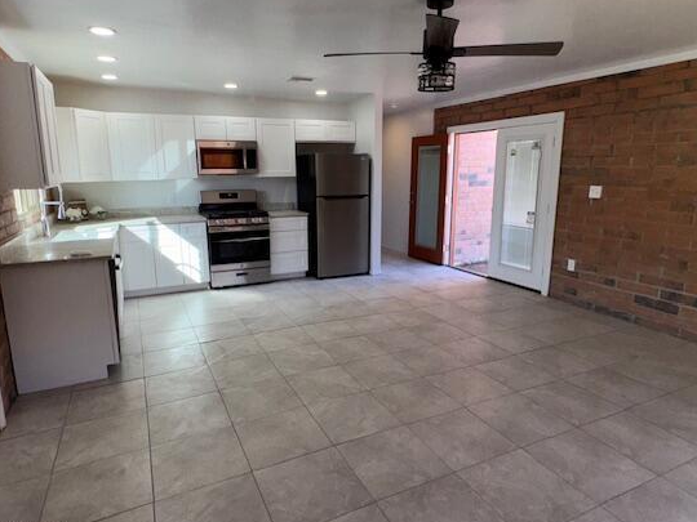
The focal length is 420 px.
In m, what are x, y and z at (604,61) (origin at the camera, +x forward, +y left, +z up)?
(3.76, -2.30, 1.80)

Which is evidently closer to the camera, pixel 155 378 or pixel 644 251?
pixel 155 378

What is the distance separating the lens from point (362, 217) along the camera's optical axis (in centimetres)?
560

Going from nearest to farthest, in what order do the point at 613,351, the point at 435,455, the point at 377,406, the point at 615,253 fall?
the point at 435,455, the point at 377,406, the point at 613,351, the point at 615,253

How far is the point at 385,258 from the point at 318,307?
257 cm

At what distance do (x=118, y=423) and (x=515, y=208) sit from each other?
460 cm

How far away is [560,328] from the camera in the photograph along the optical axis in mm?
3911

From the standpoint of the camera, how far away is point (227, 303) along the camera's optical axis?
15.2ft

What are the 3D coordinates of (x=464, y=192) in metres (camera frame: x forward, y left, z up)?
(6.11, -1.67, 1.00)

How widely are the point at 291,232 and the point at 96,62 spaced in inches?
105

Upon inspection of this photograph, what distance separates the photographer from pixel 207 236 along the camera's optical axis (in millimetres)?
4978

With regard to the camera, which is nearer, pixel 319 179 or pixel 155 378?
pixel 155 378

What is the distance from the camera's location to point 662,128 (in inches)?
142

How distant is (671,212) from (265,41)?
11.9 ft

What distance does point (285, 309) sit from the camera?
14.5 feet

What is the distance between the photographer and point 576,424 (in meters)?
2.45

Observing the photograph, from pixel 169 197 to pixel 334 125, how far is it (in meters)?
2.37

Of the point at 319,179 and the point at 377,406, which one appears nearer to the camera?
the point at 377,406

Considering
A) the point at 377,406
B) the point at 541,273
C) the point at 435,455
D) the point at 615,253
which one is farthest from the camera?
the point at 541,273

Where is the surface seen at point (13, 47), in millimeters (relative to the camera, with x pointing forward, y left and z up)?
(3258, 2621, 1677)

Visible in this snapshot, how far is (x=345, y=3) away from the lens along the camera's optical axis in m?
2.44

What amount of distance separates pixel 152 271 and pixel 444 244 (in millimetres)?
3938

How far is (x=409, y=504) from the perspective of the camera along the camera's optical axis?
187 centimetres
